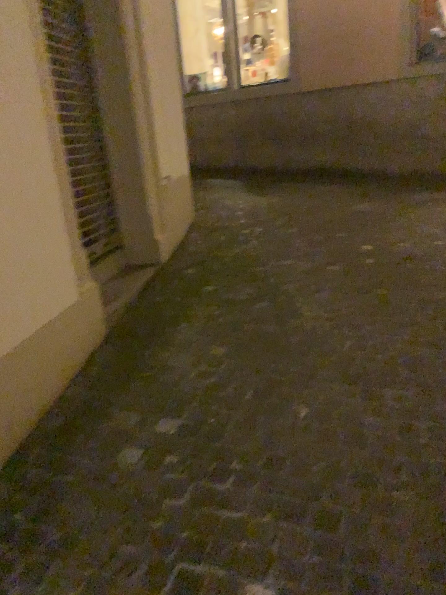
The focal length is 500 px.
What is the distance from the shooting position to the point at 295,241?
427 centimetres

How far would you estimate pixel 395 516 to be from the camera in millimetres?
1561

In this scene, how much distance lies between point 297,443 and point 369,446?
27 centimetres

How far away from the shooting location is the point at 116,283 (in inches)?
139

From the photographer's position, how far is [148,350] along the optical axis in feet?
8.67

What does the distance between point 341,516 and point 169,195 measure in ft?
10.9

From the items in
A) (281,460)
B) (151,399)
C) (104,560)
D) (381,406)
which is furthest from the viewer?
(151,399)

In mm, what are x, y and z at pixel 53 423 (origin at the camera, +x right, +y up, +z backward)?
(-718, -563, -2119)

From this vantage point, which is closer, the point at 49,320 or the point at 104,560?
the point at 104,560

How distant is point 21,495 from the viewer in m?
1.75

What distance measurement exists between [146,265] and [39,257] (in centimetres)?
171

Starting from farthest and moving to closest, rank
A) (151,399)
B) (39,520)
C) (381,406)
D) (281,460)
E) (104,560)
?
1. (151,399)
2. (381,406)
3. (281,460)
4. (39,520)
5. (104,560)

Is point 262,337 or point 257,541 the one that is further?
point 262,337

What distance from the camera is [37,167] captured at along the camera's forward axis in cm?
225

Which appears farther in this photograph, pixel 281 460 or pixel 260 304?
pixel 260 304

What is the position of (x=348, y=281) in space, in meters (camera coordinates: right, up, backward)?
(0.85, 0.07, -3.35)

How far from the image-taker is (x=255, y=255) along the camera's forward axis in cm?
399

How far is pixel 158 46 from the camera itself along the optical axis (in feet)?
13.4

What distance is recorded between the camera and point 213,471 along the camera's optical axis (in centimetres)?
180

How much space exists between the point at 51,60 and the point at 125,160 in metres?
0.82

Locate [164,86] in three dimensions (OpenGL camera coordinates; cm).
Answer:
(-49, 175, -424)

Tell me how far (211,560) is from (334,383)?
1.03 metres

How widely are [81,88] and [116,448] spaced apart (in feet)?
8.73
